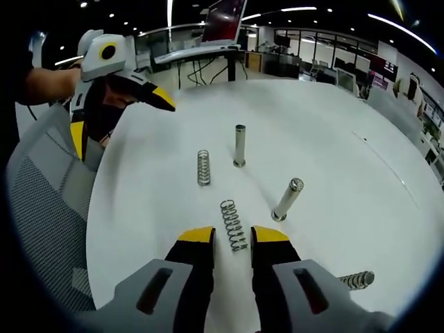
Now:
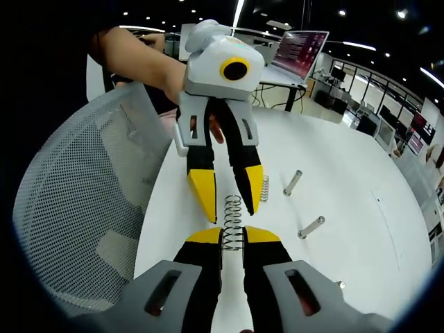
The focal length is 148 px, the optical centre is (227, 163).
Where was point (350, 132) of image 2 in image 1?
[307, 85]
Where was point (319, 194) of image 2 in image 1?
[286, 152]
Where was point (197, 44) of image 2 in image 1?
moved
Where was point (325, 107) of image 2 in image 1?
[278, 76]
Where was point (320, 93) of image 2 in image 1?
[269, 64]
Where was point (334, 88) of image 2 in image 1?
[282, 56]
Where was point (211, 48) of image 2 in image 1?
moved
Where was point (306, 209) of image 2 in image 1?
[273, 176]
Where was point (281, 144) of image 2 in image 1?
[223, 112]
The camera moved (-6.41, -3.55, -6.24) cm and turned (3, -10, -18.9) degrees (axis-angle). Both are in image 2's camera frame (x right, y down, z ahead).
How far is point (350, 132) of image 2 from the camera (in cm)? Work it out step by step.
Match in image 1: (307, 85)
Lens distortion: too large to triangulate
Depth ≈ 58.7 cm
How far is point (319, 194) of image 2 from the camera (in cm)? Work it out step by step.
Match in image 1: (286, 152)
Lens distortion: too large to triangulate
Depth ≈ 26.5 cm
